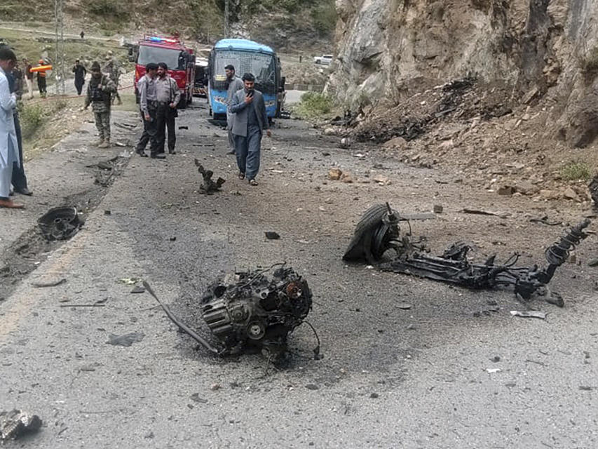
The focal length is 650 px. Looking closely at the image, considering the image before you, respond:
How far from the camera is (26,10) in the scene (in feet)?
212

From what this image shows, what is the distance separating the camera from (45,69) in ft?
69.0

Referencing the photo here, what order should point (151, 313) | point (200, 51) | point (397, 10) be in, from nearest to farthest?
1. point (151, 313)
2. point (397, 10)
3. point (200, 51)

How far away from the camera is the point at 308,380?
394 cm

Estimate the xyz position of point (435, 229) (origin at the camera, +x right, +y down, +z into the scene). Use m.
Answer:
(1.64, 0.05, 7.78)

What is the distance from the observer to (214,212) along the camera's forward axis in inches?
330

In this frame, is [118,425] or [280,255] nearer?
[118,425]

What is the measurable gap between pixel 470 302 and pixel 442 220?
117 inches

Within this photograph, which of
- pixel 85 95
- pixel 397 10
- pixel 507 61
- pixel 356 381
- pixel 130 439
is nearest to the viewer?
pixel 130 439

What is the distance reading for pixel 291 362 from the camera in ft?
13.7

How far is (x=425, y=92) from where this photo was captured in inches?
763

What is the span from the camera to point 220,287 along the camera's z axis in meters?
4.40

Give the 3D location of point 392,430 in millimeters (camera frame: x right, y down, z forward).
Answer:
(497, 1087, 3413)

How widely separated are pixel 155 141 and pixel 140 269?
287 inches

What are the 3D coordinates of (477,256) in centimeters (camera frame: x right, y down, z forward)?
(183, 33, 663)

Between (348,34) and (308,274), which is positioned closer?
(308,274)

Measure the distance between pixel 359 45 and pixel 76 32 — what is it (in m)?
44.6

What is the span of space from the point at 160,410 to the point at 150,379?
39 cm

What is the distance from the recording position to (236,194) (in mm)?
9618

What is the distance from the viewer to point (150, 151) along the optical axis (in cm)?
1314

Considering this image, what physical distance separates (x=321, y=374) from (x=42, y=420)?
5.24 feet

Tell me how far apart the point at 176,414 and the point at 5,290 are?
2.83m

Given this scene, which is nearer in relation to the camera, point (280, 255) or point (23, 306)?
point (23, 306)
